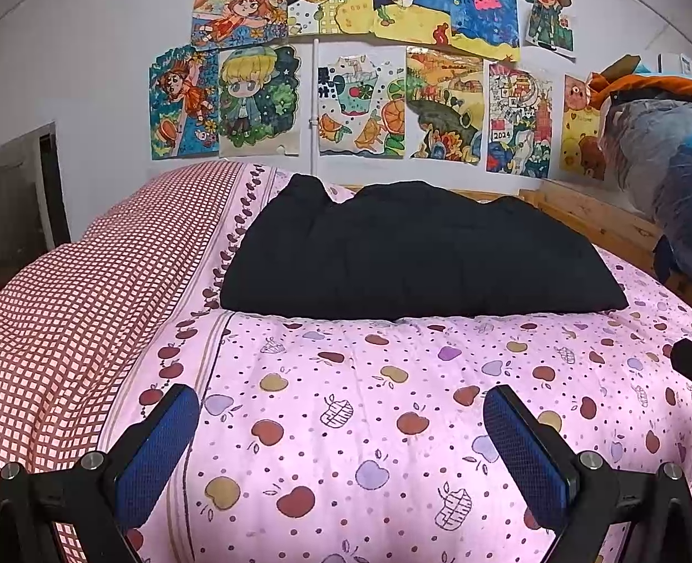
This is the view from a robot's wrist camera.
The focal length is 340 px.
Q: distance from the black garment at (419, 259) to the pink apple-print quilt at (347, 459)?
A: ~9.5 inches
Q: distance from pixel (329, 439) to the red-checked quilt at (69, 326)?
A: ~10.2 inches
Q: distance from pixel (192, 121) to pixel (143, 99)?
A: ~8.4 inches
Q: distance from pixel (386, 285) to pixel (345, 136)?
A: ~29.7 inches
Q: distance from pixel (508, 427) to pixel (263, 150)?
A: ~40.7 inches
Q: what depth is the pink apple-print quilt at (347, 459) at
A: ~6.6 inches
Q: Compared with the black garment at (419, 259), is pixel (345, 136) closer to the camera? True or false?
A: false
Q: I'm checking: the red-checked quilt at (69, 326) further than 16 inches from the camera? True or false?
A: false
